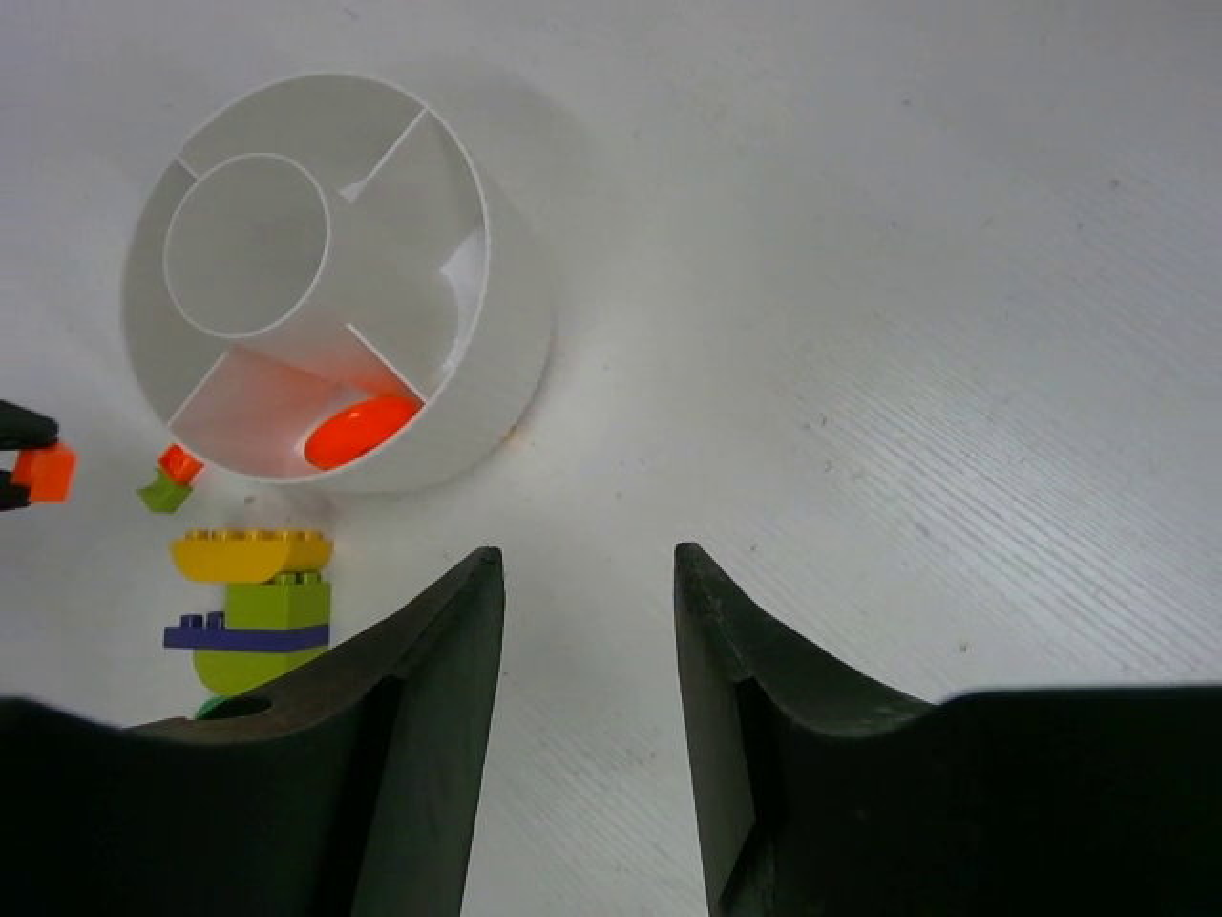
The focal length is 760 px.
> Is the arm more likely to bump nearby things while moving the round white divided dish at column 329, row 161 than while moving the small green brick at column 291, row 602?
yes
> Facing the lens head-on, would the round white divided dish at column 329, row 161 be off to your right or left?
right
